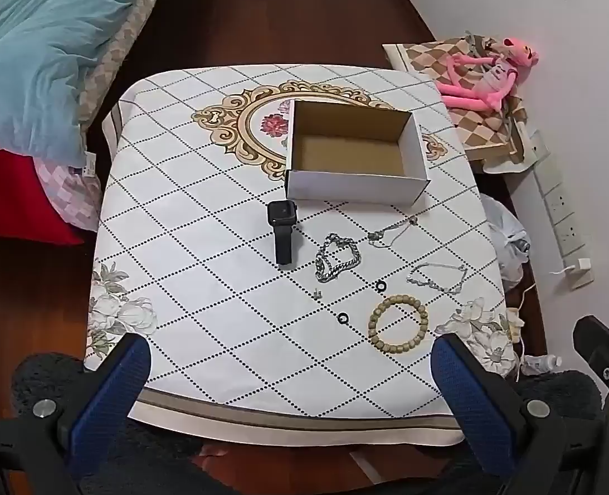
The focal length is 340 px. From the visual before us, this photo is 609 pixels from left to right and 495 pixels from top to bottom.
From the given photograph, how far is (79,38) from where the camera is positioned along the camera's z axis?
441 millimetres

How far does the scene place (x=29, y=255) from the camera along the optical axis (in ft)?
2.719

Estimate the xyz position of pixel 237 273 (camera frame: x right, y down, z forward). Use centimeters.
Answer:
(-8.1, 3.3, 41.2)

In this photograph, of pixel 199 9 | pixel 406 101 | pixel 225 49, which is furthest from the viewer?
pixel 199 9

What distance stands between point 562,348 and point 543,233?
32.0 cm

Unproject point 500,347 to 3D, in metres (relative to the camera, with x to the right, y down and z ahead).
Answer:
(0.268, 0.137, 0.400)

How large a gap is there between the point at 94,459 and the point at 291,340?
331mm

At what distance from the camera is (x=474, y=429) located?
8.0cm

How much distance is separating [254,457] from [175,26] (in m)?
1.673

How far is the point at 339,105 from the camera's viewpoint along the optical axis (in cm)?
44.2

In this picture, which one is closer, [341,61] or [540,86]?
[540,86]

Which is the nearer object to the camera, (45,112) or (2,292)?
(45,112)

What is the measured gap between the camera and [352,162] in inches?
19.08

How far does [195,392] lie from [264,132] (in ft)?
1.230

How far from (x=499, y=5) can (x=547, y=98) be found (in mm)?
376

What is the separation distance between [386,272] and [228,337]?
21.1 cm

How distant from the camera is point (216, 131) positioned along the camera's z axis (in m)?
0.490

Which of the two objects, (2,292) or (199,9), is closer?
(2,292)

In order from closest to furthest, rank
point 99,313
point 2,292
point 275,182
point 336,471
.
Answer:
point 99,313 < point 275,182 < point 336,471 < point 2,292

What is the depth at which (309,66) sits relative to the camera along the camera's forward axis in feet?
1.839

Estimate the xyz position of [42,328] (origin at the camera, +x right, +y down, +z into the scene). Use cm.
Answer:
(-75.5, 24.4, 75.9)

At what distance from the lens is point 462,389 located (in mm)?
90

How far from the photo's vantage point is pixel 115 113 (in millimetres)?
537
